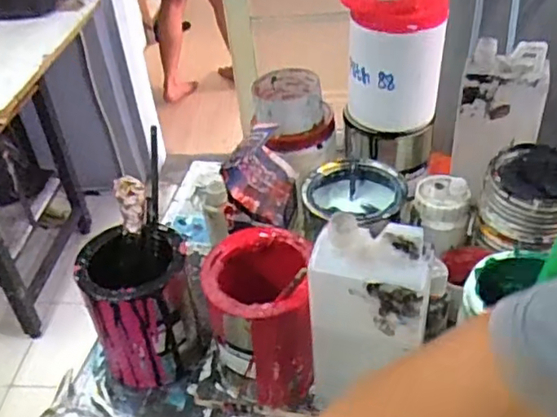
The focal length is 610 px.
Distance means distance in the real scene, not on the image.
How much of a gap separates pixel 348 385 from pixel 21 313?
53.61 inches

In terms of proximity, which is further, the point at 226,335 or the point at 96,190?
the point at 96,190

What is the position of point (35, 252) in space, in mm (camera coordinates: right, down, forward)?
(-828, 151, 2072)

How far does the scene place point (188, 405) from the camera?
63.4cm

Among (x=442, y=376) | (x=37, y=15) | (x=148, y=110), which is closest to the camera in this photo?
(x=442, y=376)

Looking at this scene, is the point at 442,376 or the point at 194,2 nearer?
the point at 442,376

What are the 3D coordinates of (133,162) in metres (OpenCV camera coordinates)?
(-0.553, -0.176, 2.319)

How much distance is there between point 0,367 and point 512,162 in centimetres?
165.6

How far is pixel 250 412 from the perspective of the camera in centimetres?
61.8

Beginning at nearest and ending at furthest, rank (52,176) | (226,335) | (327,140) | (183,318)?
(226,335) < (183,318) < (327,140) < (52,176)

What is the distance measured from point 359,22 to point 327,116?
125mm

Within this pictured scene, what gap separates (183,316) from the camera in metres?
0.624

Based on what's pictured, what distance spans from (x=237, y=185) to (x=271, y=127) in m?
0.073

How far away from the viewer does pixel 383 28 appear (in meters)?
0.627

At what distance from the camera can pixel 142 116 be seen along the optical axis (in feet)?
7.472

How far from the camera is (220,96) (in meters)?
2.647

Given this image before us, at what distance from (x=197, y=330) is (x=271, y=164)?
202 millimetres

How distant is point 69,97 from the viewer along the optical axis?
2.079 meters

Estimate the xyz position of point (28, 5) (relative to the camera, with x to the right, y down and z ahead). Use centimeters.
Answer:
(-71.6, -58.2, 173.9)

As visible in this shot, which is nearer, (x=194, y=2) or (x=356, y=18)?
(x=356, y=18)

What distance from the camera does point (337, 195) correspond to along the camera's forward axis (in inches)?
27.08

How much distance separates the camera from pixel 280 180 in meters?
0.675
